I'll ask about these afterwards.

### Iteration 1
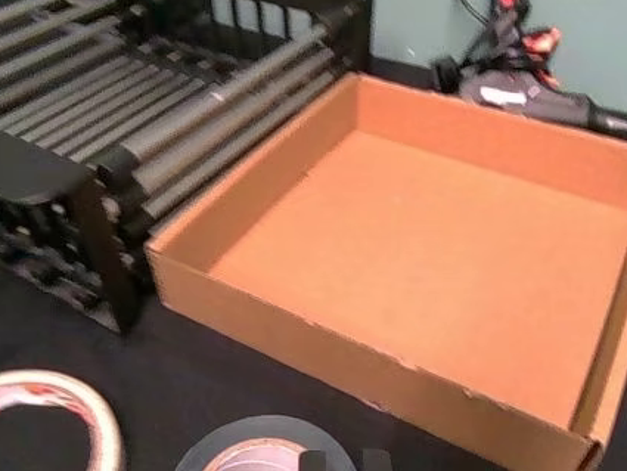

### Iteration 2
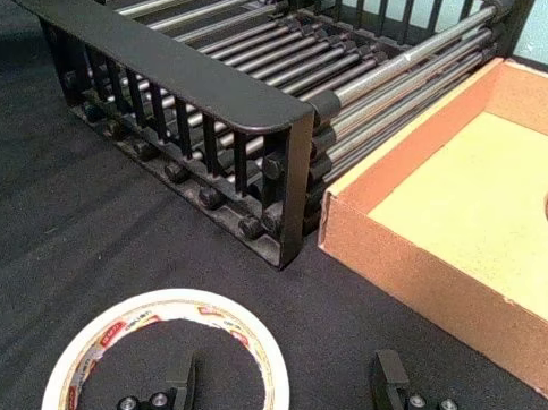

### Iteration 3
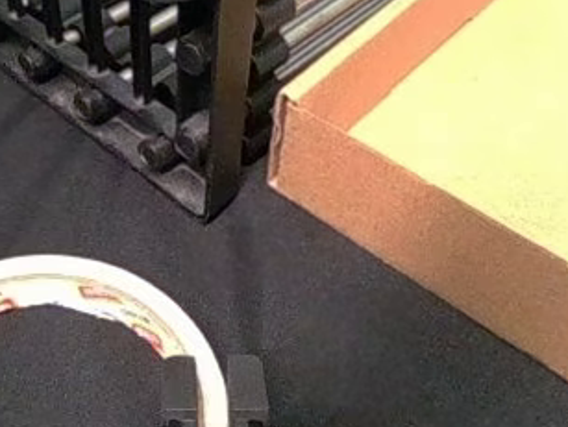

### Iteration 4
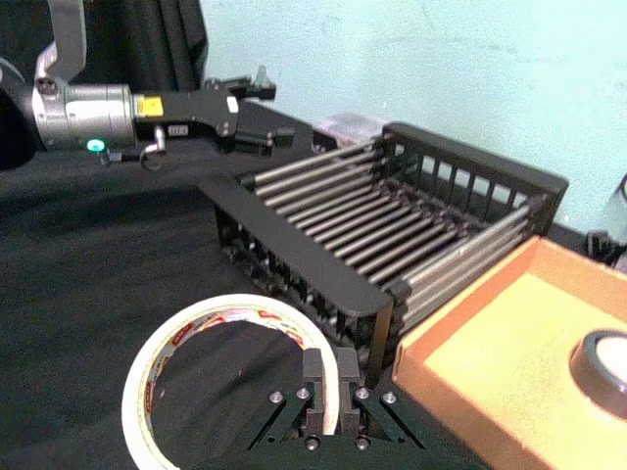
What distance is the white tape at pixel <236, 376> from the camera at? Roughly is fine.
11 in

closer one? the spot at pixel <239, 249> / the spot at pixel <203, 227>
the spot at pixel <239, 249>

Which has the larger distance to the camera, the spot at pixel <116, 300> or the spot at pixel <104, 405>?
the spot at pixel <116, 300>

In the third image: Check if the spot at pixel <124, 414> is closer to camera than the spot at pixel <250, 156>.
yes

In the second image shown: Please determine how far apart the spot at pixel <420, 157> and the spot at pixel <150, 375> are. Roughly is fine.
8 in

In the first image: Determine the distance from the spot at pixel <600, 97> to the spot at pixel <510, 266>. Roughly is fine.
8 in

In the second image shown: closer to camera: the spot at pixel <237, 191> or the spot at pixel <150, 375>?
the spot at pixel <150, 375>

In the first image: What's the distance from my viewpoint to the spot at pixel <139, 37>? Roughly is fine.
19 in

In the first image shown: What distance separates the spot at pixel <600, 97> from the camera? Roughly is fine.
17 in

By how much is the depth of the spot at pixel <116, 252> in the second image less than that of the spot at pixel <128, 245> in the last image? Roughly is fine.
7 in

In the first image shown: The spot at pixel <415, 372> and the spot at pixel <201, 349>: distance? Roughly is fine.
4 in

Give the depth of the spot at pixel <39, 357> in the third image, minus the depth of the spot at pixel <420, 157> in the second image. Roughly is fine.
-4 in

